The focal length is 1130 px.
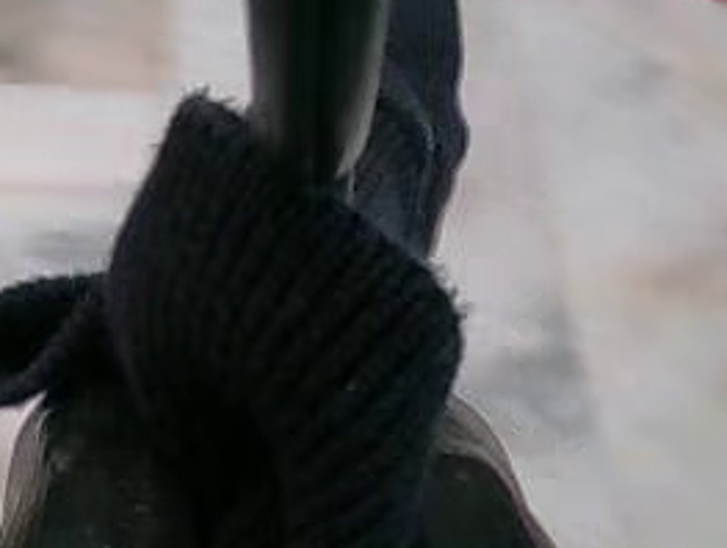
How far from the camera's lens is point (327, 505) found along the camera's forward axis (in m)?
0.058

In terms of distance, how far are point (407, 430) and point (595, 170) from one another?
97.3 cm

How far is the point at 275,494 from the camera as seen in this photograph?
60mm

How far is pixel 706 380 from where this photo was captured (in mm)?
925

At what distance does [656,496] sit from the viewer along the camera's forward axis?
0.876m

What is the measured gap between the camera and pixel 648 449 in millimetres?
892

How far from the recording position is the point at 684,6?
3.662ft

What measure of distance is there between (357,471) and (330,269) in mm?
11

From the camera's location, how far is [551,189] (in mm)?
995

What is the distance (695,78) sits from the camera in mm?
1072

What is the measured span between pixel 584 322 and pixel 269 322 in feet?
2.933

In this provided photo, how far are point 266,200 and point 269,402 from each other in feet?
0.035

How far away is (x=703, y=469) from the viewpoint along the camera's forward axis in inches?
35.09

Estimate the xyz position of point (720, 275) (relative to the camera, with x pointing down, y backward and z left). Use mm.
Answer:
(3, -970, -285)

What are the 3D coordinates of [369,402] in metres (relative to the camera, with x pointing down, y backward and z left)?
(0.007, -0.059, 0.000)

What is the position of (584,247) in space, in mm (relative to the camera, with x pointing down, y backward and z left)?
(-20, -970, -179)
